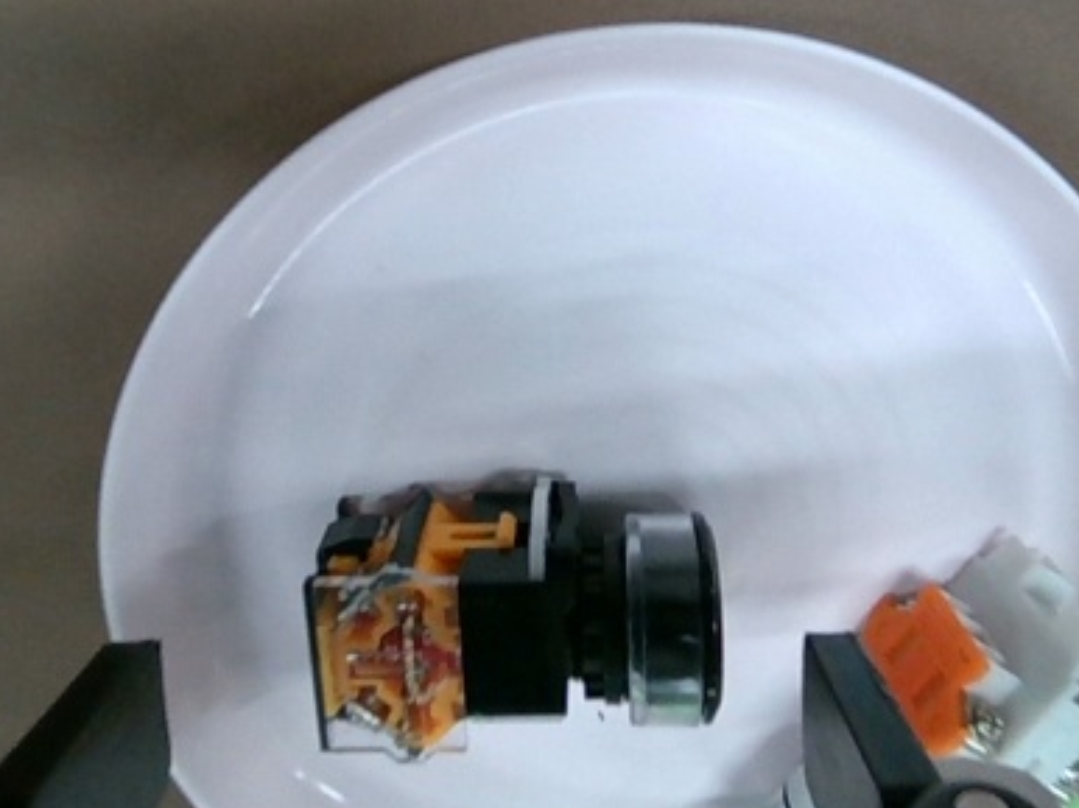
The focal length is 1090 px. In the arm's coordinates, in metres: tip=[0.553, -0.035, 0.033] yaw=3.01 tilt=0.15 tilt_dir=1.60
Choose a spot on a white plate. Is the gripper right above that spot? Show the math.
White plate: pixel (736, 272)
Where the gripper would land: (483, 627)
Offset right in the picture ≈ 0.044 m
Offset up in the picture ≈ 0.049 m
Picture right, in the arm's axes = (cos(yaw), sin(yaw)) = (cos(3.01), sin(3.01)) = (-0.991, 0.131)
Picture up, in the arm's axes = (-sin(yaw), cos(yaw)) = (-0.131, -0.991)
Move = offset right * picture right + offset up * picture up = 0.044 * (-0.991, 0.131) + 0.049 * (-0.131, -0.991) = (-0.050, -0.043) m
New position = tip + move = (0.553, -0.035) + (-0.050, -0.043) = (0.503, -0.078) m
Length of the move = sqrt((-0.050)^2 + (-0.043)^2) = 0.066 m
Lined up (within 0.02 m)? 0.066 >= 0.02, so no
